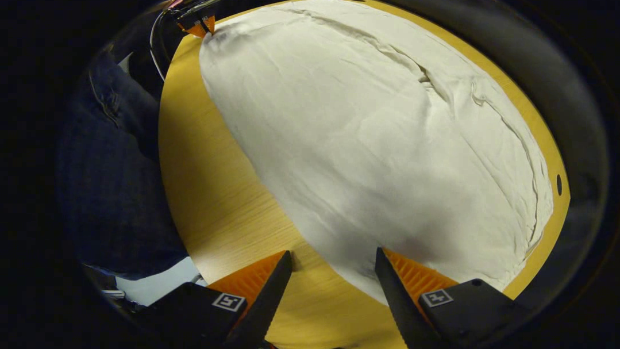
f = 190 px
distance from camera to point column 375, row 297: 14 cm
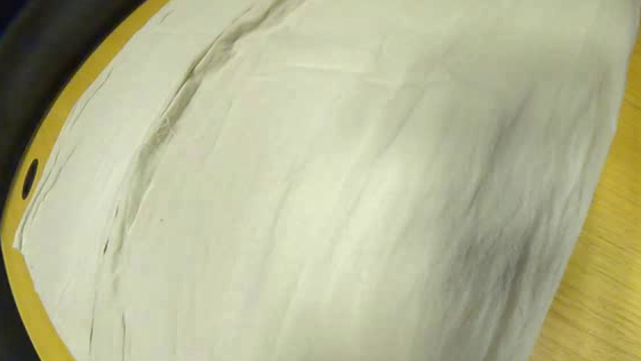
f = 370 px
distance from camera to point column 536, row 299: 11 cm
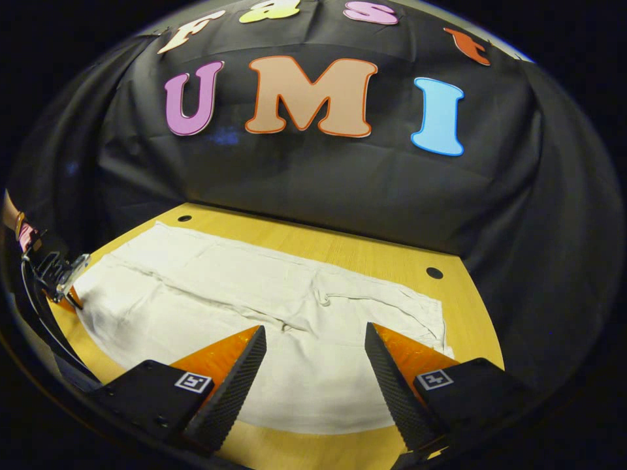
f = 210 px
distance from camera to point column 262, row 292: 41 cm
